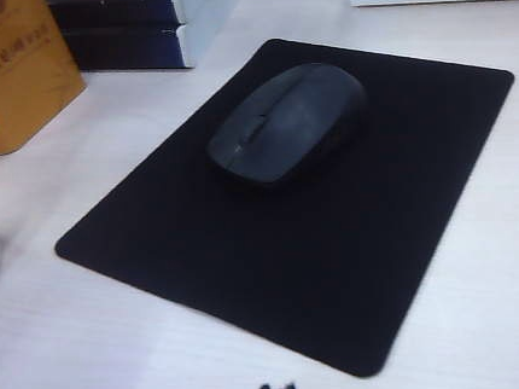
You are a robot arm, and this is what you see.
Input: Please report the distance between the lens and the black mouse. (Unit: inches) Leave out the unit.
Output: 11.6
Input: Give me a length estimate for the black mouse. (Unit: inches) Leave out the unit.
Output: 3.5
